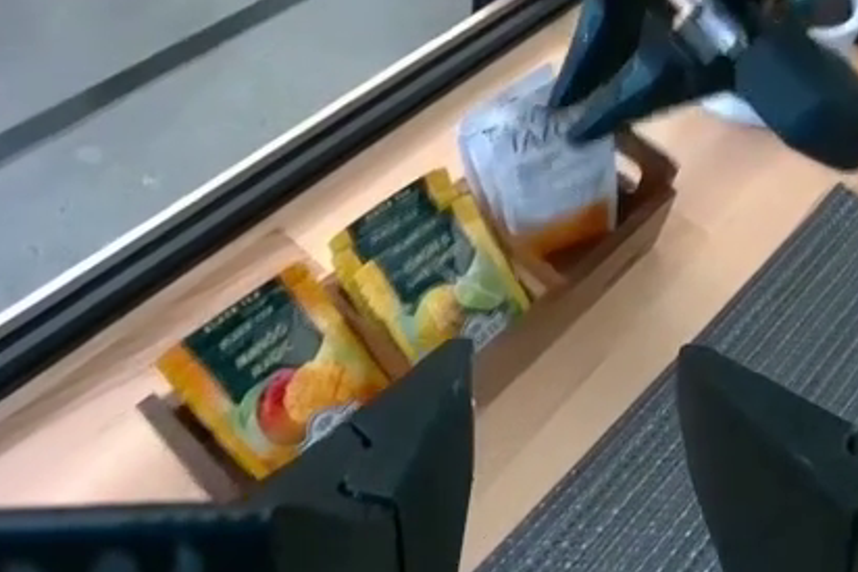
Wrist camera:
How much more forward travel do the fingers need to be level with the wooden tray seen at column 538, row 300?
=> 17.6 cm
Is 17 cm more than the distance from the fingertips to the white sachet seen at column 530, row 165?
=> No
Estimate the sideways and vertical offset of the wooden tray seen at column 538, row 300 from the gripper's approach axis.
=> 0.5 cm to the left; 6.5 cm down
